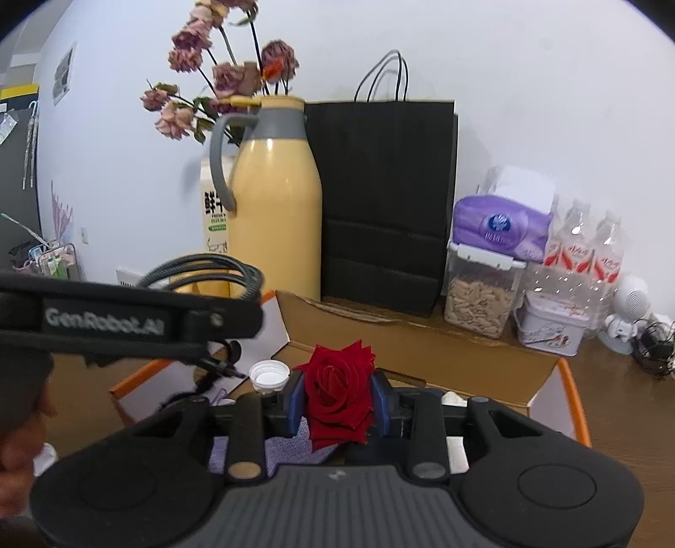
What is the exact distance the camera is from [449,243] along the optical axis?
1.378 feet

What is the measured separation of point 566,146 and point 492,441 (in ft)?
1.787

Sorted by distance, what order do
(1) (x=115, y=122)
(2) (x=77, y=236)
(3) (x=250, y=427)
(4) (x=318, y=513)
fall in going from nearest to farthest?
(4) (x=318, y=513) < (3) (x=250, y=427) < (1) (x=115, y=122) < (2) (x=77, y=236)

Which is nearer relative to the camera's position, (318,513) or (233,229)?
(318,513)

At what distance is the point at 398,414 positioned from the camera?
0.302 feet

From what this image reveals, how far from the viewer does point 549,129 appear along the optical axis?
372 millimetres

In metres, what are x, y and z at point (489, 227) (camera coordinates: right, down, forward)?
(0.197, -0.099, 0.367)

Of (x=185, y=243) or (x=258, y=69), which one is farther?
(x=185, y=243)

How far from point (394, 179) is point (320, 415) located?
1.277 ft

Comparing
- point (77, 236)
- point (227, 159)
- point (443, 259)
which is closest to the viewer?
point (443, 259)

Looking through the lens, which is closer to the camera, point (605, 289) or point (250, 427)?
point (250, 427)

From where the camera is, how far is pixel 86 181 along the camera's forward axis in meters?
1.012

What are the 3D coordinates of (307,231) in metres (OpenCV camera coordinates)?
(-0.041, -0.096, 0.407)

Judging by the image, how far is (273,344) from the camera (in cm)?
35.5

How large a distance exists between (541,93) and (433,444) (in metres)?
0.573

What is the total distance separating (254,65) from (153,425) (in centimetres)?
49.3

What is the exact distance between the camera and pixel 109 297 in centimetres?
8.8

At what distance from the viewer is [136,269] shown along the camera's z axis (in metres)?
1.007

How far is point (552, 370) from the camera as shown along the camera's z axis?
0.833 feet

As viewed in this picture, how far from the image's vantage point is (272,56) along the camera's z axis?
342 mm

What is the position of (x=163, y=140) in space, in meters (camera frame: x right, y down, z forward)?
(-0.516, -0.485, 0.730)

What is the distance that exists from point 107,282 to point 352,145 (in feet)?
4.357
